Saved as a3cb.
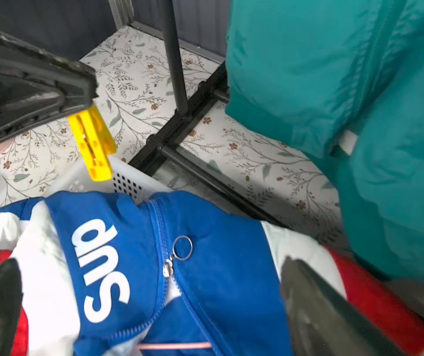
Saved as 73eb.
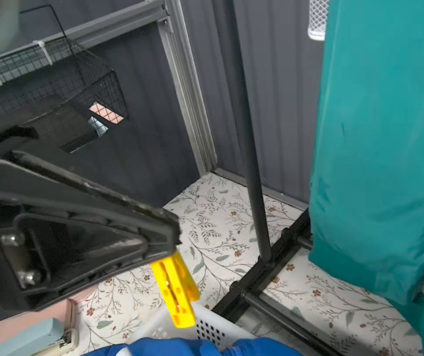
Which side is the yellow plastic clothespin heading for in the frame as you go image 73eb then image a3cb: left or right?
left
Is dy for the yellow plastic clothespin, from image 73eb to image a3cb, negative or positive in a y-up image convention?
positive
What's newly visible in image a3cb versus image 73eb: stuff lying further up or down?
down
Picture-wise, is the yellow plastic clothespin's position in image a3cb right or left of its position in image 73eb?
left
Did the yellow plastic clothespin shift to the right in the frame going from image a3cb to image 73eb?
yes
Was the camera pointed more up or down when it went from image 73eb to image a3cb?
down
